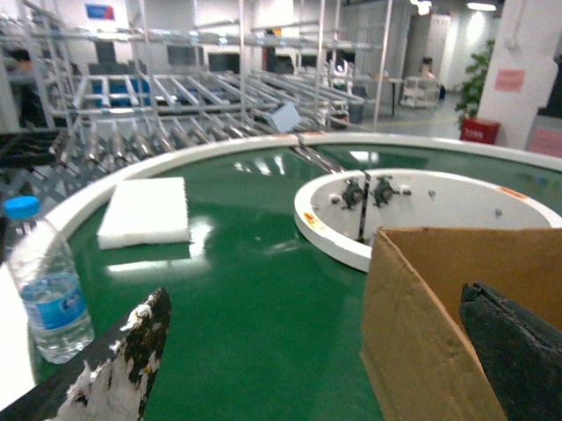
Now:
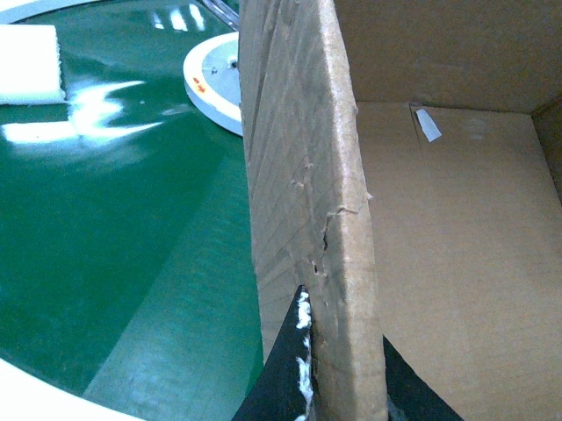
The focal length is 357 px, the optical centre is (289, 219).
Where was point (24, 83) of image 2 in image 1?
[158, 225]
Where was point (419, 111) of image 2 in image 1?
out of view
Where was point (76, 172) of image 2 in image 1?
[203, 309]
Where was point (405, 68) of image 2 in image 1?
out of view
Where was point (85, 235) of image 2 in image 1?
[216, 382]
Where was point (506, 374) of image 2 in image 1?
out of view
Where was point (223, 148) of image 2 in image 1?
[344, 283]
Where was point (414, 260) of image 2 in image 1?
out of view
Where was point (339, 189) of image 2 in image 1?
moved
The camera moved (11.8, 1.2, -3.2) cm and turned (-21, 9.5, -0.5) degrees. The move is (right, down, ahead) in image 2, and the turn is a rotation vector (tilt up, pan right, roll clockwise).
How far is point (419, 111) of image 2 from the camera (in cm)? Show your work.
In image 1: out of view, so can't triangulate
Estimated depth ≈ 33.1 cm
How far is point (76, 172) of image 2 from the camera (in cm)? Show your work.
In image 1: (203, 309)
Lens distortion: small
With the camera's turn undone = (203, 309) rotated by (21, -9.5, 0.5) degrees = (139, 176)
Disparity in x = 139 - 76 = 63 px
Pixels from centre = 139 - 289 = -150 px
Depth = (focal length × move right - pixels from centre × move ahead) / disparity = (357 × 11.8 - (-150) × (-3.2)) / 63 = (4212.6 - 480) / 63 = 3732.6 / 63 = 59.2 cm
